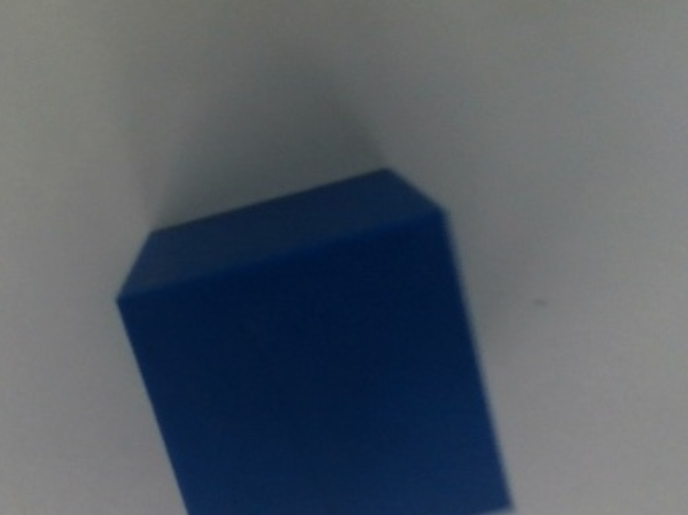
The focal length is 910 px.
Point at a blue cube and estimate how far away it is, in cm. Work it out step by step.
Pixel: (316, 395)
Edge pixels: (155, 416), (470, 333)
Size in pixels = √((470 - 155)² + (416 - 333)²) = 326 px
Physical size ≈ 4.9 cm
Distance from the camera = focal length × physical size / size in pixels = 910 × 4.9 / 326 = 13.7 cm
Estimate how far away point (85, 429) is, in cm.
19.1
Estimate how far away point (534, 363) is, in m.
0.194
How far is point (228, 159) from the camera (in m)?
0.173
